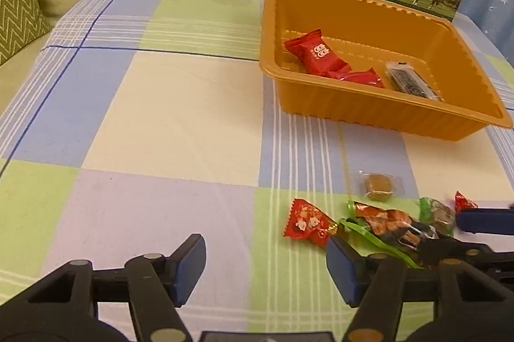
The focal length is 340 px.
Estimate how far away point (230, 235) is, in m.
0.237
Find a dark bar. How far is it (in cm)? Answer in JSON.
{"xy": [409, 81], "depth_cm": 36.8}
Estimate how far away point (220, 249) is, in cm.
22.9
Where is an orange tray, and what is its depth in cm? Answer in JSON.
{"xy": [447, 131], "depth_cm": 33.0}
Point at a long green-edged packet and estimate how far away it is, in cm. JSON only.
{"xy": [384, 228], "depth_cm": 23.5}
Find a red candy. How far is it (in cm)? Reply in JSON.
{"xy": [305, 224], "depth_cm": 23.5}
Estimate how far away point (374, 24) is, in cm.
42.0
